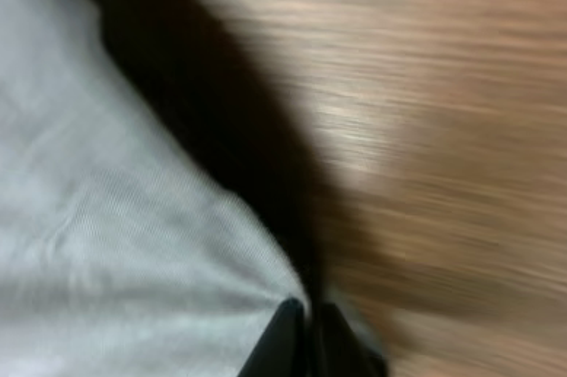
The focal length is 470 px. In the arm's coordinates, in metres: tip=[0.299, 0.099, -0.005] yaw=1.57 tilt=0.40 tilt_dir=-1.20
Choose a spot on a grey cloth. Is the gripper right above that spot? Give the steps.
Grey cloth: at (67, 275)
Spot straight below the gripper: (320, 294)
Error right in the picture ≈ -0.079 m
Error up in the picture ≈ -0.026 m (as if seen from straight overhead; perspective puts the point's pixel above the landing spot)
Picture right, in the arm's axes = (cos(yaw), sin(yaw)) = (cos(1.57), sin(1.57)) = (0.001, 1.000)
Picture up, in the arm's axes = (-sin(yaw), cos(yaw)) = (-1.000, 0.001)
Move = error right * picture right + error up * picture up = -0.079 * (0.001, 1.000) + (-0.026) * (-1.000, 0.001) = (0.026, -0.079) m
Target = tip + move = (0.299, 0.099) + (0.026, -0.079) = (0.325, 0.020) m
Distance to move = sqrt(0.026^2 + (-0.079)^2) = 0.083 m
Lined up (within 0.02 m)? 0.083 >= 0.02, so no
